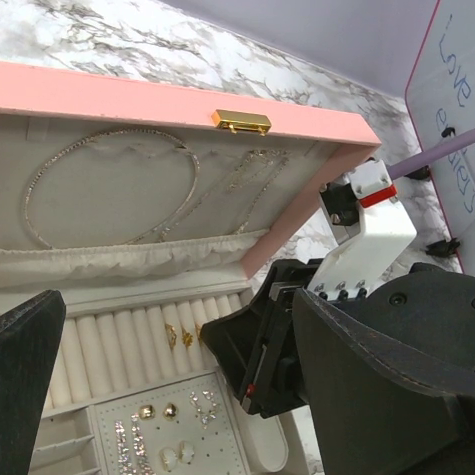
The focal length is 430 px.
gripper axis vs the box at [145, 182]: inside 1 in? nope
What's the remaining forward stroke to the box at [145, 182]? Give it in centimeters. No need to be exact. around 11 cm
